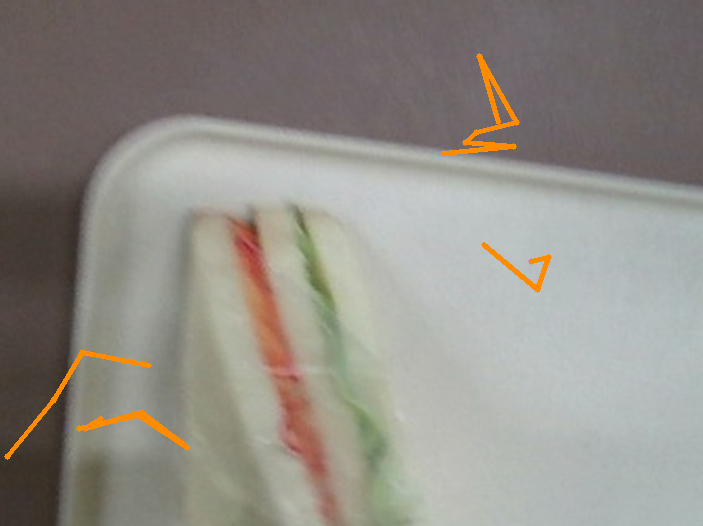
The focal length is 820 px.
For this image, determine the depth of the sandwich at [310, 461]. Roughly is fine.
22 centimeters

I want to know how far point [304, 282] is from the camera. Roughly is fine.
25 centimeters

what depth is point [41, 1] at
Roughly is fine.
25 centimeters

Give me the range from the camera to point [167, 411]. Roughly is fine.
27 centimeters

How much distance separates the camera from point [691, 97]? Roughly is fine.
29 centimeters

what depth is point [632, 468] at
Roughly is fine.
31 centimeters

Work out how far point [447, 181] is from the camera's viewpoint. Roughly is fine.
28 centimeters

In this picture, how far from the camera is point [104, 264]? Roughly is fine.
26 centimeters

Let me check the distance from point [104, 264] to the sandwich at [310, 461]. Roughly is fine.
10 centimeters

